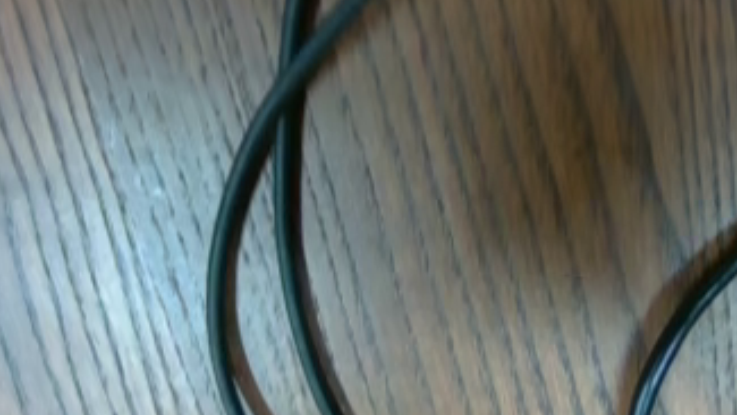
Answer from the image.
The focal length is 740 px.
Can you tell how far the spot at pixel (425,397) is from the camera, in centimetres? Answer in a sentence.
It's roughly 16.9 cm from the lens.
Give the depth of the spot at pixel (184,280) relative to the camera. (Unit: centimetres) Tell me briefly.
Looks like 17.5 cm.
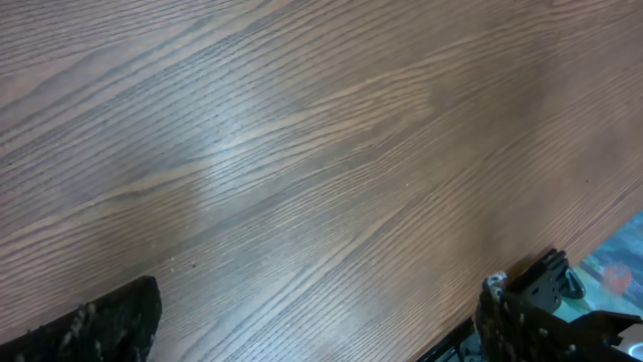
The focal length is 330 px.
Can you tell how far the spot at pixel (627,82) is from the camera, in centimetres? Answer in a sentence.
It's roughly 59.2 cm from the lens.
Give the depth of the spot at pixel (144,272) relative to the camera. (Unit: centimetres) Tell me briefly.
Looks like 31.5 cm.
